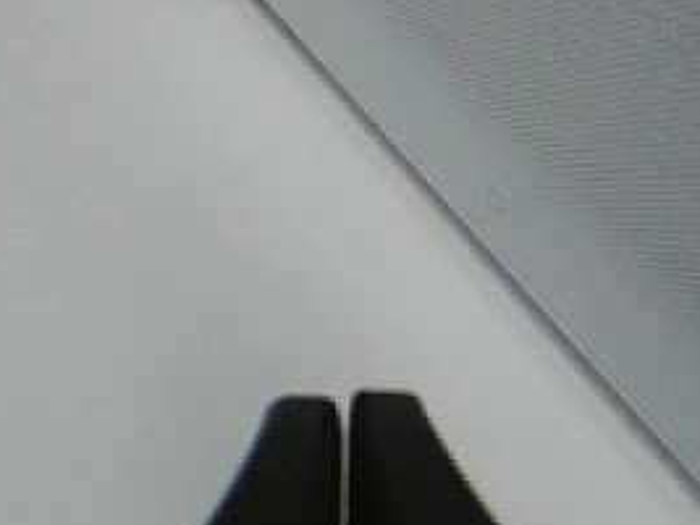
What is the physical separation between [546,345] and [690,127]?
115 mm

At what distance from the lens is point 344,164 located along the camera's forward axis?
0.438 m

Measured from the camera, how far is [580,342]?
382 millimetres

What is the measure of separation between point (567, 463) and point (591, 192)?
0.259 feet

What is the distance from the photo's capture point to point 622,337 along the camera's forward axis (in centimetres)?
36.0

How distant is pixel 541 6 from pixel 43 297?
181 mm

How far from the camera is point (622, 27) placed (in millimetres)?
299

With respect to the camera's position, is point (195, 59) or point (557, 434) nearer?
point (557, 434)

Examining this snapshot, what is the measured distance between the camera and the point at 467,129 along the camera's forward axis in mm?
388

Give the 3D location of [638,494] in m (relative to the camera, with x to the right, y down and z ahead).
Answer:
(0.079, 0.063, 0.364)

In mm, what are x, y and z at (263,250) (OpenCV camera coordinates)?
(-28, -4, 415)

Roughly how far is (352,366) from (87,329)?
0.082 metres

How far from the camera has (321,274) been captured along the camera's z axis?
1.343 feet

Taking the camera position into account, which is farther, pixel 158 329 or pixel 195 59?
pixel 195 59

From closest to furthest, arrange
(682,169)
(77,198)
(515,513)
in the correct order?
(682,169)
(515,513)
(77,198)

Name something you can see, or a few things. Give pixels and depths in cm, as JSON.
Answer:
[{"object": "microwave door", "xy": [685, 103], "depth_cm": 29.2}]

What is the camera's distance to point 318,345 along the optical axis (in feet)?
1.290

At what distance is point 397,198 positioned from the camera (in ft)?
1.403
